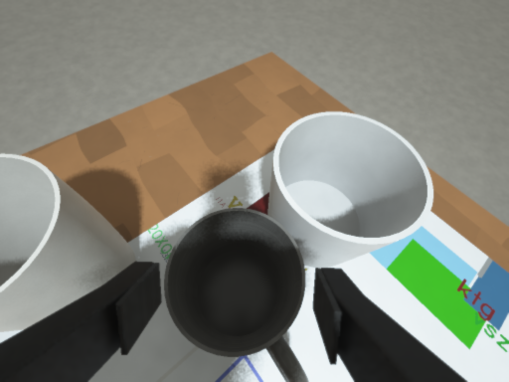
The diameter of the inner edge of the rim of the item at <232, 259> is 7 centimeters.
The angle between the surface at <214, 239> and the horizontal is 88 deg.
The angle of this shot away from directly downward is 30 deg.
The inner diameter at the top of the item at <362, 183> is 10 centimeters.
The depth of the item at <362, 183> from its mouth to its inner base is 9 centimeters.
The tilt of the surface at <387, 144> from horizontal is 87 deg.
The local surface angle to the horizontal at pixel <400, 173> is 87 deg.
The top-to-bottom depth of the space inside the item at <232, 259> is 8 centimeters.
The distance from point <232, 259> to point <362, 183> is 14 centimeters.
